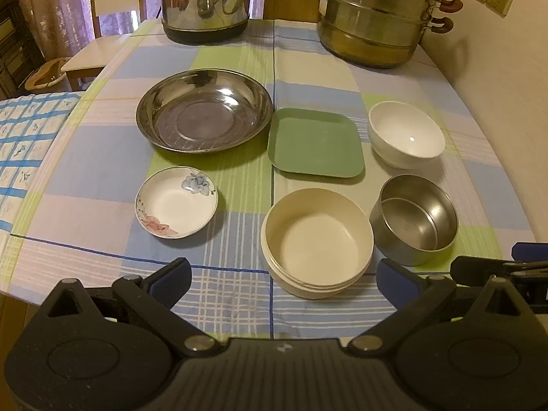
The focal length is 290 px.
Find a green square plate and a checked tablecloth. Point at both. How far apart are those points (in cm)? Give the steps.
Green square plate: at (316, 143), depth: about 42.7 cm
Checked tablecloth: at (99, 186), depth: about 34.3 cm
Offset across the image: about 31.4 cm
Depth offset = 42.7 - 34.3 = 8.4 cm
Distance = sqrt(offset across the image^2 + depth offset^2) = sqrt(31.4^2 + 8.4^2) = 32.5 cm
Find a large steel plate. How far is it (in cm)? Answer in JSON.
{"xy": [203, 111], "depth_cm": 44.7}
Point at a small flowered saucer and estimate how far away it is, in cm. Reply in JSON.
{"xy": [176, 202], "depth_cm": 34.3}
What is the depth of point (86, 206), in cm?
32.0
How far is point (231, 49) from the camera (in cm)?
59.3
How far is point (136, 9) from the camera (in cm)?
123.6
